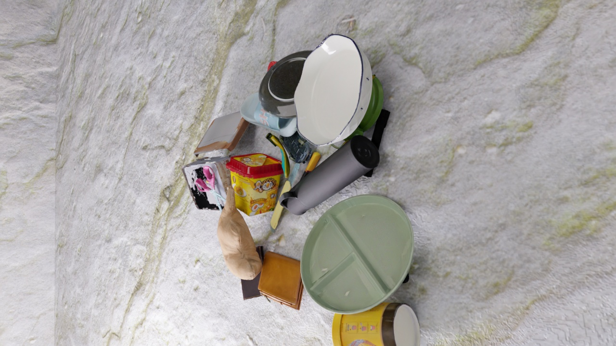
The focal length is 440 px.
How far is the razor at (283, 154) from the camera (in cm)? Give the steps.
Edges: (268, 133), (288, 176)
True span across the line of sight ≈ 10.9 cm
Span in the image = √((288 - 268)² + (176 - 133)²) = 47 px
Distance from the camera = focal length × true span / span in the image = 440 × 10.9 / 47 = 102.0 cm
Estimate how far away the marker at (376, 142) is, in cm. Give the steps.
Edges: (385, 109), (365, 176)
True span across the line of sight ≈ 13.3 cm
Span in the image = √((385 - 365)² + (176 - 109)²) = 70 px
Distance from the camera = focal length × true span / span in the image = 440 × 13.3 / 70 = 83.6 cm
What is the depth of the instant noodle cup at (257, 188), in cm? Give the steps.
Edges: (253, 153), (253, 215)
True span across the line of sight ≈ 14.7 cm
Span in the image = 215 - 153 = 62 px
Distance from the camera = focal length × true span / span in the image = 440 × 14.7 / 62 = 104.3 cm
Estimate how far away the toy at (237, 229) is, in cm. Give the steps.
Edges: (227, 190), (259, 273)
True span across the line of sight ≈ 20.9 cm
Span in the image = √((259 - 227)² + (273 - 190)²) = 89 px
Distance from the camera = focal length × true span / span in the image = 440 × 20.9 / 89 = 103.3 cm
